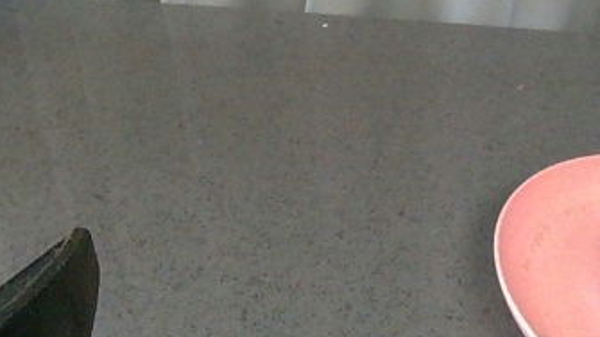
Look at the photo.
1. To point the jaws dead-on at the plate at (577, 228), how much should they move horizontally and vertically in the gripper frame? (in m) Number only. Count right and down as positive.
(0.164, 0.229)
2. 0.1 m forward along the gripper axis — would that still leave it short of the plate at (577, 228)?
yes
